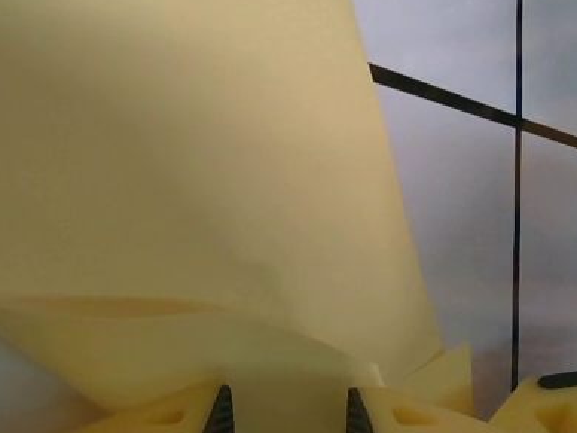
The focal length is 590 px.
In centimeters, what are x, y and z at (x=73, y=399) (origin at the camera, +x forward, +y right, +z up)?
(8.4, -3.1, -2.6)

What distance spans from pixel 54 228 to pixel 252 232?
0.114 ft

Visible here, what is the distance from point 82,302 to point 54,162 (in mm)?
20

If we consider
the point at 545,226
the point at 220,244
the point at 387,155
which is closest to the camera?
the point at 220,244

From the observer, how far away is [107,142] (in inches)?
3.36

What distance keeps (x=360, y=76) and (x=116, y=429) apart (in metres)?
0.082

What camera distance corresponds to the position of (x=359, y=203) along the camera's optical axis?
12.3 cm

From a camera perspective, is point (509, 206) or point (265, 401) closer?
point (265, 401)

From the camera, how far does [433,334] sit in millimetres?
141

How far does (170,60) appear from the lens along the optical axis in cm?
9.2

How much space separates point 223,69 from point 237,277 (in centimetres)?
3.5

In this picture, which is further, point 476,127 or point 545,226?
point 545,226

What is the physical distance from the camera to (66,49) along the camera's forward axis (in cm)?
8.1

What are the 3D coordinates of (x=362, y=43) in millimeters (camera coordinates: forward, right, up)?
(122, 15, 36)

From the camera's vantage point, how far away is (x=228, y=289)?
0.100 meters

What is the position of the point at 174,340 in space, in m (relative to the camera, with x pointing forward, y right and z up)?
(0.092, -0.018, -0.019)

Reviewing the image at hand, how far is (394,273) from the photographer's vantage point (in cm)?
13.1

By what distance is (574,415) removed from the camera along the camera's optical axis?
13.0 cm

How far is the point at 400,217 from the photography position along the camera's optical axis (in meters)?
0.133

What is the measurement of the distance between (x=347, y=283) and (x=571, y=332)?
11.7cm

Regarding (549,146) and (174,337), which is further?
(549,146)

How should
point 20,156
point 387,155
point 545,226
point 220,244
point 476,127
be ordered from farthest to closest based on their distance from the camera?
point 545,226, point 476,127, point 387,155, point 220,244, point 20,156
